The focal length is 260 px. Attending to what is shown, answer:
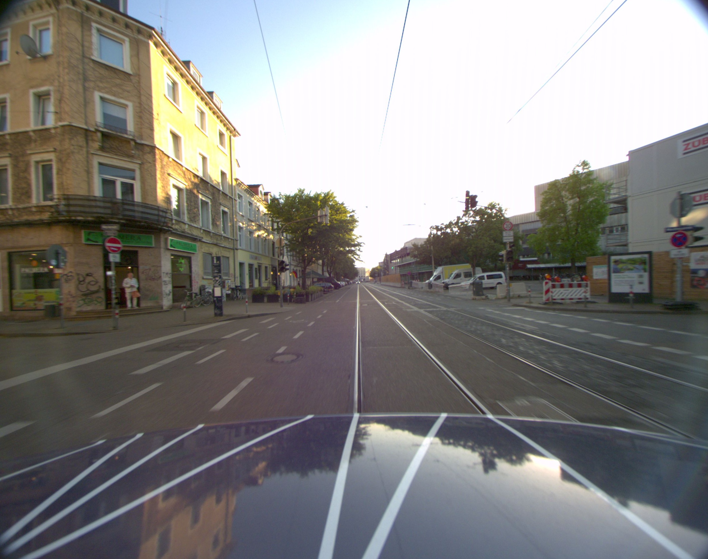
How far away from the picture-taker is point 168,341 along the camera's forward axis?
7.93 meters

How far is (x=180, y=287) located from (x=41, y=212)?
650cm

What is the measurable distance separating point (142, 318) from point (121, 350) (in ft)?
22.3

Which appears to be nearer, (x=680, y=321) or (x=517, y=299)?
(x=680, y=321)

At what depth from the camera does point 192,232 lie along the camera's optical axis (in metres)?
16.7

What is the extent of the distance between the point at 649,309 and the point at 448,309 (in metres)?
7.70

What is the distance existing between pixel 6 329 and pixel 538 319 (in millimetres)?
21133

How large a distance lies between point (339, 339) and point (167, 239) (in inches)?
496

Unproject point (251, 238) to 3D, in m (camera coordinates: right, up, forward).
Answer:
(-10.42, 4.20, 26.58)

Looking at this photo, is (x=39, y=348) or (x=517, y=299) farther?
(x=517, y=299)

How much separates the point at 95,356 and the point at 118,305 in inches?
457

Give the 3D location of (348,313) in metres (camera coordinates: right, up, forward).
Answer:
(-0.25, -1.73, 12.99)

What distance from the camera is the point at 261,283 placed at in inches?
1129

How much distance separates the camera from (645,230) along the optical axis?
15.0 meters

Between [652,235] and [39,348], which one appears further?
[652,235]

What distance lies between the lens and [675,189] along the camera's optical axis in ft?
45.6

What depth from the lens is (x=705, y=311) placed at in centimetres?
977

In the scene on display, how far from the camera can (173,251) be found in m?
14.7

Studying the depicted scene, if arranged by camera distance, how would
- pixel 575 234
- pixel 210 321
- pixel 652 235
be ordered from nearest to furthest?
pixel 210 321 → pixel 652 235 → pixel 575 234

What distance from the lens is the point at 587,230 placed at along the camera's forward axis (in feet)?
106

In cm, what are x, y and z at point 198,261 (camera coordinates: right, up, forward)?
(-1019, 116, 1711)

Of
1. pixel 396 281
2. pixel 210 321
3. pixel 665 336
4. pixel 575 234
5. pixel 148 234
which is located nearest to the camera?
pixel 665 336

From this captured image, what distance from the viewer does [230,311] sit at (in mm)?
14628
